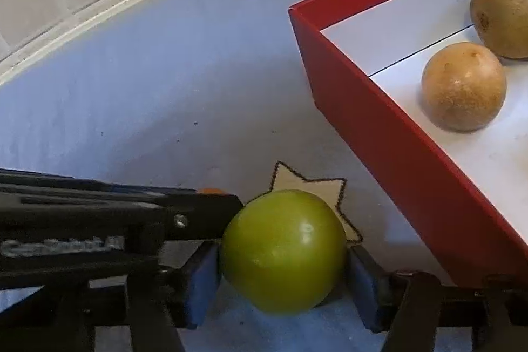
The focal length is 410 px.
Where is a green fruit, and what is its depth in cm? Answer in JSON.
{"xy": [283, 251], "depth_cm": 12.3}
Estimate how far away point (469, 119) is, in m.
0.183
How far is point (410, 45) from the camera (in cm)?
23.4
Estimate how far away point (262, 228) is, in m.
0.127
